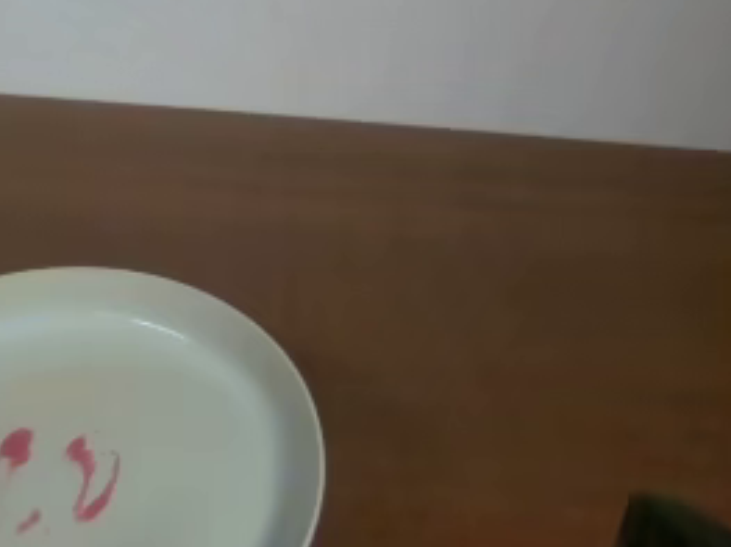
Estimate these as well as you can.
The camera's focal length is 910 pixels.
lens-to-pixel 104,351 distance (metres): 0.335
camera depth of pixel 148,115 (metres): 0.594
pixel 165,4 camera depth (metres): 0.577
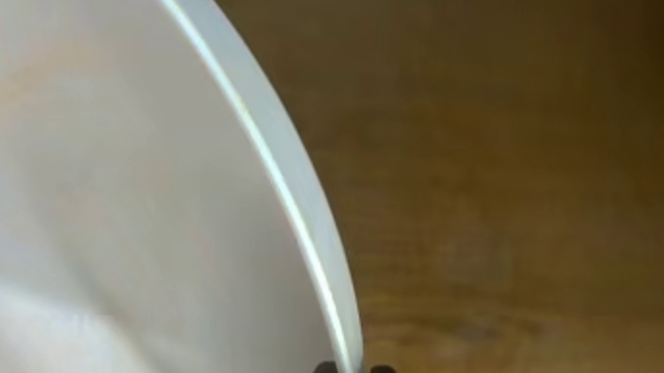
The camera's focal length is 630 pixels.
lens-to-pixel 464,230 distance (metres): 0.381
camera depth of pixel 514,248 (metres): 0.394
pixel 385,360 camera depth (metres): 0.340
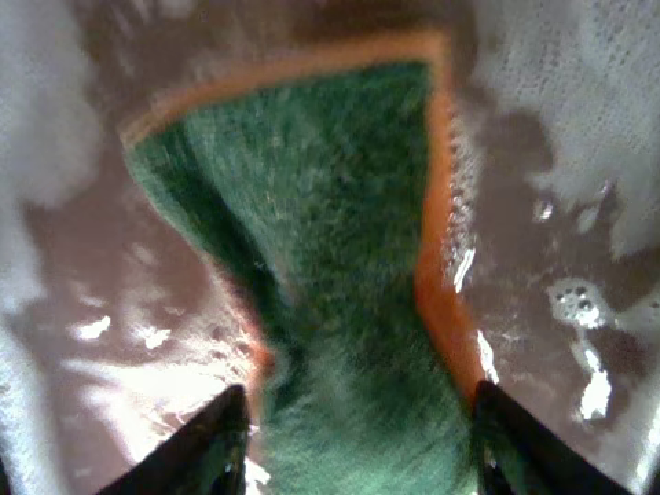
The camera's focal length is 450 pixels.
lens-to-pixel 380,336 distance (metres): 0.086
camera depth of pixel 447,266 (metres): 0.089
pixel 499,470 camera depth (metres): 0.078
